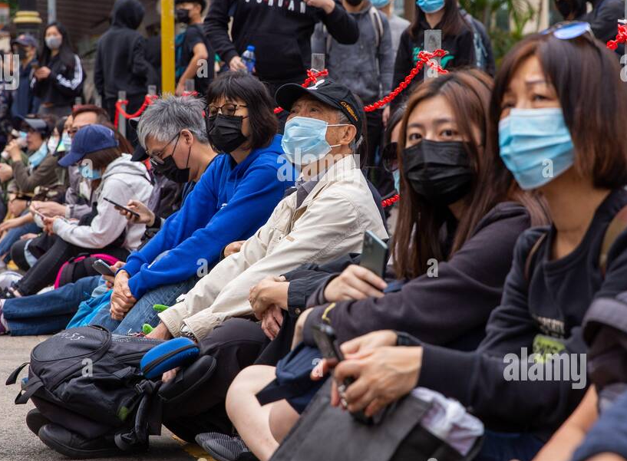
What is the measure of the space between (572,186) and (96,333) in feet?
8.58

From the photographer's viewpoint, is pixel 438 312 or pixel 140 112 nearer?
pixel 438 312

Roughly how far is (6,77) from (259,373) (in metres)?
11.7

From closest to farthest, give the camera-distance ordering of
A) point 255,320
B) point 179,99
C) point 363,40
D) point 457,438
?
point 457,438, point 255,320, point 179,99, point 363,40

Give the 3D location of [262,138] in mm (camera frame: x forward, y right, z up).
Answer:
(6337, -250, 454)

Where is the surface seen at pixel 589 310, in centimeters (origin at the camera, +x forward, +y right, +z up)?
(267, 57, -17)

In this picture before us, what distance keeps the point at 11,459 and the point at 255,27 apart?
4145 millimetres

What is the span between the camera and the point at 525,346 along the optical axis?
10.6ft

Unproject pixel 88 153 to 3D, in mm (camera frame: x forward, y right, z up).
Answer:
(8857, -1549, 534)

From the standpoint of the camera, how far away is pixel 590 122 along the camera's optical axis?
307cm

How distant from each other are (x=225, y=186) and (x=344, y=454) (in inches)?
142

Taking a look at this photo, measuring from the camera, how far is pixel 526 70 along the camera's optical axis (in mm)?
3207

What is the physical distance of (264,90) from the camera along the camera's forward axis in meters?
6.38

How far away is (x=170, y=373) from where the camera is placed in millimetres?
4909

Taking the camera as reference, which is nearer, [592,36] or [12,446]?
[592,36]

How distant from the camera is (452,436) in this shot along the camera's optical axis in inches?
115

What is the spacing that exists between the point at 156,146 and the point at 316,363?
12.5 feet

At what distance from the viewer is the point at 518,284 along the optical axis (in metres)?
3.27

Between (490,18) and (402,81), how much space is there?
2622 cm

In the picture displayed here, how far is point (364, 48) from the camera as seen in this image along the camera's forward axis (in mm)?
9887

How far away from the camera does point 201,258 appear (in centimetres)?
619

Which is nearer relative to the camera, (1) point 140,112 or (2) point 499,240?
(2) point 499,240

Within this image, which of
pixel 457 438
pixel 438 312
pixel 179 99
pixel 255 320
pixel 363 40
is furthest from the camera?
pixel 363 40
